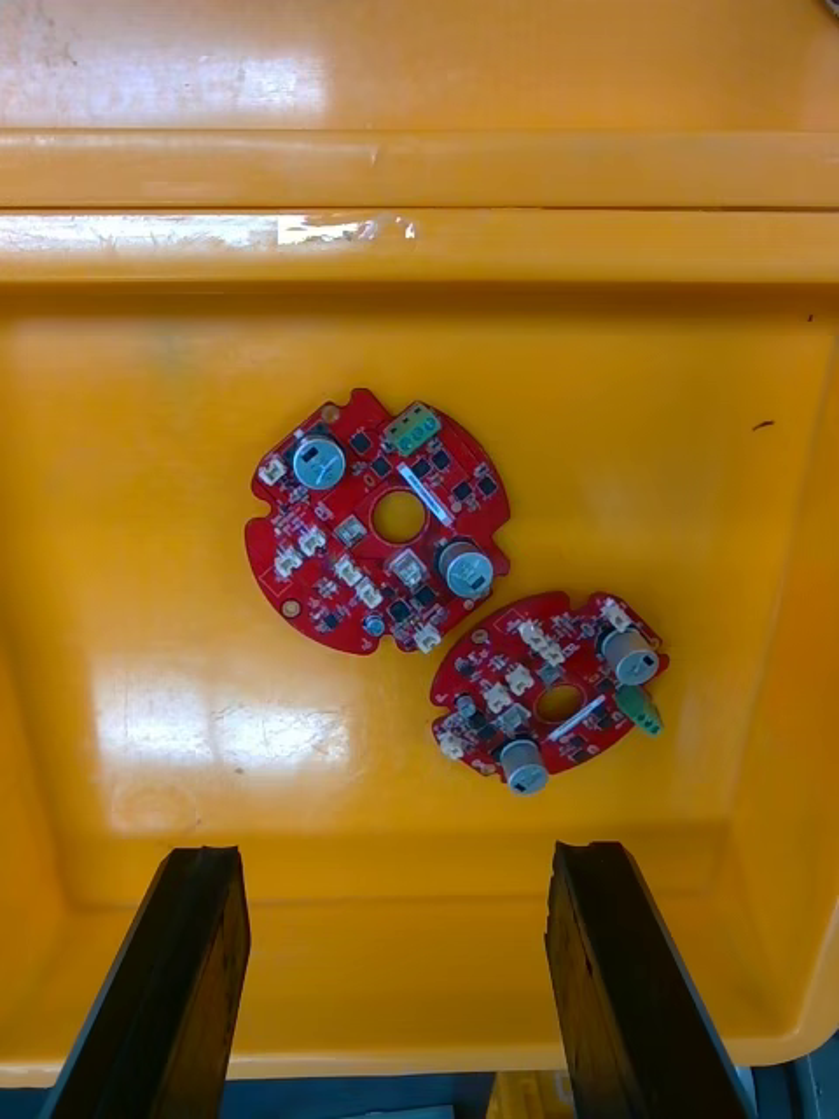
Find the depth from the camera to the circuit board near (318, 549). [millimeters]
237 millimeters.
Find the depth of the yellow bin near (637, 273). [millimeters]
160 millimeters.
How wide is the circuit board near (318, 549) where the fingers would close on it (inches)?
3.6 inches.
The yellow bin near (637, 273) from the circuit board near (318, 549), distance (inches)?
5.2 inches.
